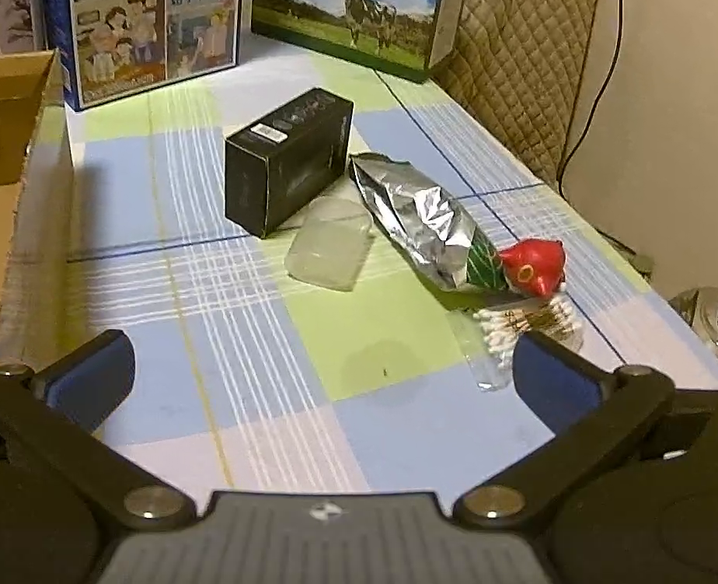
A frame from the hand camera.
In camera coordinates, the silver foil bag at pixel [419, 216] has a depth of 46.9 cm.
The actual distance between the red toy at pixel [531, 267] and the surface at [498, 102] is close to 67.7 cm.
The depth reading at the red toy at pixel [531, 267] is 41.9 cm.
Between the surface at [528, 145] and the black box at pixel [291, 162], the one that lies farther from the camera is the surface at [528, 145].
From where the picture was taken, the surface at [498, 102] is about 100.0 cm away.
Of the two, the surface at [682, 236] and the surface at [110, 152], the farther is the surface at [682, 236].
